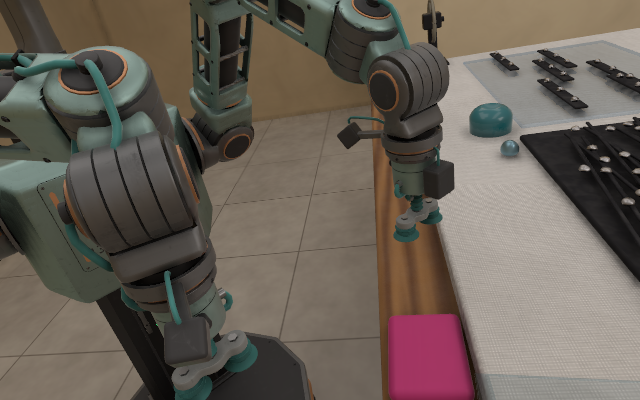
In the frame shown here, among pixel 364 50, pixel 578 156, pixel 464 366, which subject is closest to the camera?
pixel 364 50

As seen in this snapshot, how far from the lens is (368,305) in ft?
5.776

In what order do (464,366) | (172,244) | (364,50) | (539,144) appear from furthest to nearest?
(539,144)
(464,366)
(364,50)
(172,244)

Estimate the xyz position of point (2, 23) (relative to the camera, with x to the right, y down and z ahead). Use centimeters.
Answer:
(-219.5, -122.0, 288.9)

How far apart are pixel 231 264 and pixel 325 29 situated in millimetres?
1864

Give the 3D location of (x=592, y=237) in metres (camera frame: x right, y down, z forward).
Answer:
(0.500, 0.069, 0.766)

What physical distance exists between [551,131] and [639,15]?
7.804 ft

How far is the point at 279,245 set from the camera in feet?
7.439

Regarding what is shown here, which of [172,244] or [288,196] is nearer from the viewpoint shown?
[172,244]

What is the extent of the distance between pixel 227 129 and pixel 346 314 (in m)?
1.142

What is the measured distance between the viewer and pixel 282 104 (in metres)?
4.177

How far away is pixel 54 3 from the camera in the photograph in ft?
11.104

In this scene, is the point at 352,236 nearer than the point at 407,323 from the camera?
No

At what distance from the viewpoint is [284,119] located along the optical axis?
4192mm

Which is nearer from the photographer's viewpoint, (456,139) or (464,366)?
(464,366)

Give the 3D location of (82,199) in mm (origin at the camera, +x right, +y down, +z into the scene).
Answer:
(-140, 0, 246)

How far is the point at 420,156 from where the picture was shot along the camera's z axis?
1.519 ft

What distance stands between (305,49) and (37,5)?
345.6 cm

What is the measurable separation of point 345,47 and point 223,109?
1.265 feet

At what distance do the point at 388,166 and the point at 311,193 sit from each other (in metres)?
1.466

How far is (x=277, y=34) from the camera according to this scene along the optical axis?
151.43 inches

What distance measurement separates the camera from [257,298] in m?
1.925

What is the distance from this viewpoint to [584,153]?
1000 millimetres
